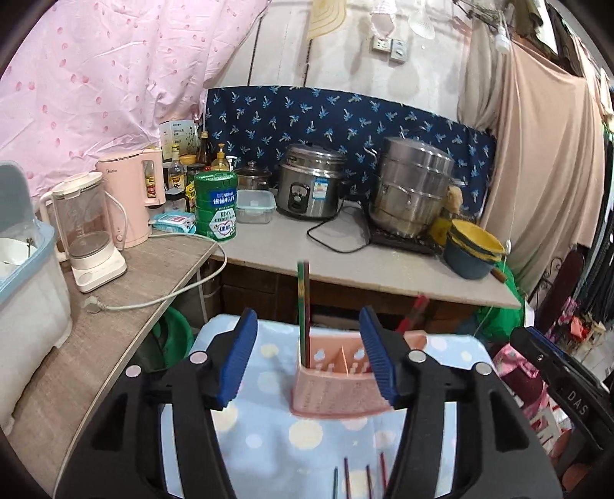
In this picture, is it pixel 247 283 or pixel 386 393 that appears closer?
pixel 386 393

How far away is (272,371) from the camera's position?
1.227 ft

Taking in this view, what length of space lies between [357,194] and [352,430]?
1013mm

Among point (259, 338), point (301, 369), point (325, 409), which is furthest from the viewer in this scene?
point (259, 338)

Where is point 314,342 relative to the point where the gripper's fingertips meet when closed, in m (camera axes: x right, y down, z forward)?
(0.010, 0.086, 0.162)

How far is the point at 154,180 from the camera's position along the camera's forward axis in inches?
19.76

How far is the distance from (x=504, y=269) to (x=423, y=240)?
0.634 m

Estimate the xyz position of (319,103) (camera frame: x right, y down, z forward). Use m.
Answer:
(0.053, -0.638, 0.887)

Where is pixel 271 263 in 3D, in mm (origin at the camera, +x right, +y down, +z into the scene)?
(-91, 37, 603)

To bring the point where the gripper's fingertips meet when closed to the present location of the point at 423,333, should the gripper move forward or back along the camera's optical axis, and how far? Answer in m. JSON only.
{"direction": "forward", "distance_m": 0.173}

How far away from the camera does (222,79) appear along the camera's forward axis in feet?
3.066

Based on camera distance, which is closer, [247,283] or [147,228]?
[147,228]

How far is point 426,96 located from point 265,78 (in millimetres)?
808

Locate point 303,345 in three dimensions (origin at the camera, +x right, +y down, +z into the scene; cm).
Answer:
(-0.5, 11.7, 27.1)

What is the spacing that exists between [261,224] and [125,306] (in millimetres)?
527

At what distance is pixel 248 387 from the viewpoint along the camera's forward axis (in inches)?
13.28

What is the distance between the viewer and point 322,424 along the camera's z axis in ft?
0.961

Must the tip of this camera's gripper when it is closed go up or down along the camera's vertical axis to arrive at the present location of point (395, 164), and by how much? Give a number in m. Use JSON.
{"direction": "up", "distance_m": 0.306}

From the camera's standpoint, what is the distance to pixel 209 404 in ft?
0.200

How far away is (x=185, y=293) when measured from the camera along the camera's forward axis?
64.6 cm

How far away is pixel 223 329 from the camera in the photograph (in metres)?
0.442

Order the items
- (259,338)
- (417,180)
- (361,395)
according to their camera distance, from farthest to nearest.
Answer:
(417,180) → (259,338) → (361,395)

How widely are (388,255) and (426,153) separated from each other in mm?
351

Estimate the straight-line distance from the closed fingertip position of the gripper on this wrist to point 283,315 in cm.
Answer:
76.1

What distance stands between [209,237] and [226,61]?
35.93 inches

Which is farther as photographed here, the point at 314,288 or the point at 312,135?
the point at 312,135

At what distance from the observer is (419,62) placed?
0.804m
